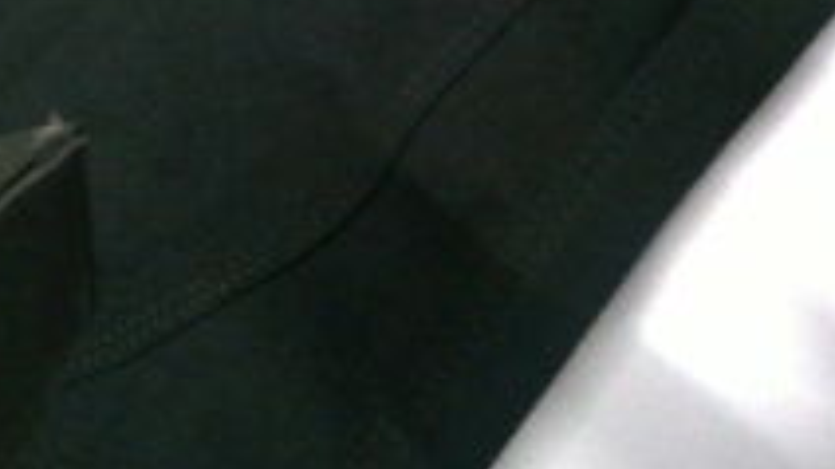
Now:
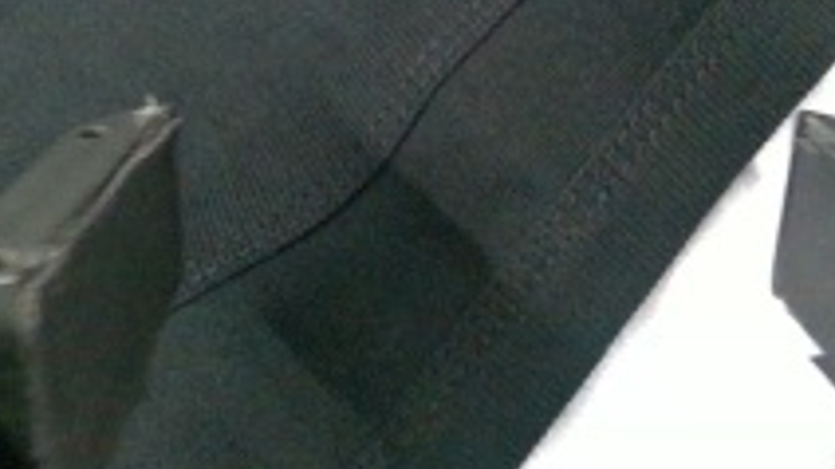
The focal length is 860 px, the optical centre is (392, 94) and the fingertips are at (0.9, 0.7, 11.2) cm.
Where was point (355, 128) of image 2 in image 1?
[349, 156]
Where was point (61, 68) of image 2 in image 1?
[85, 108]
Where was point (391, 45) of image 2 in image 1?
[381, 80]
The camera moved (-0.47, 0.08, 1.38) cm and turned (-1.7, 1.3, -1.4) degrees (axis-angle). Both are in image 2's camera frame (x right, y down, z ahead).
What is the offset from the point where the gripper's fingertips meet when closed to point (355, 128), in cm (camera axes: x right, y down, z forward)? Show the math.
Same point in image 1: (349, 156)
Lens distortion: small
With the camera's turn undone = (349, 156) rotated by (1.7, -1.3, 1.4) degrees = (328, 129)
Parallax in x = 328 - 355 = -27 px
Pixels from centre = 328 - 392 = -64 px
Depth = (focal length * move right - pixels from centre * move ahead) / parallax = (860 * (-0.47) - (-64) * 1.38) / (-27) = (-404.2 - (-88.32)) / (-27) = -315.88 / (-27) = 11.7 cm
Right of the camera = (x - centre x) * depth / focal length = (355 - 392) * 11.7 / 860 = -0.5 cm
Down from the camera = (y - centre y) * depth / focal length = (128 - 94) * 11.7 / 860 = 0.5 cm
Offset = (right, down, depth) - fingertips = (-0.5, 0.5, 11.7) - (0.9, 0.7, 11.2) = (-1.4, -0.2, 0.5) cm
Between the fingers? maybe
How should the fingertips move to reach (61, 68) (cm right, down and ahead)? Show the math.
Same point in image 1: (85, 108)
Lens distortion: small
With the camera's turn undone = (85, 108) rotated by (1.7, -1.3, 1.4) degrees = (63, 75)
Parallax in y = 75 - 68 = 7 px, too small to triangulate
Depth by eye: about 14.0 cm
Right of the camera = (x - centre x) * depth / focal length = (61 - 392) * 14.0 / 860 = -5.4 cm
Down from the camera = (y - centre y) * depth / focal length = (68 - 94) * 14.0 / 860 = -0.4 cm
Offset = (right, down, depth) - fingertips = (-5.4, -0.4, 14.0) - (0.9, 0.7, 11.2) = (-6.3, -1.1, 2.8) cm
Between the fingers? no
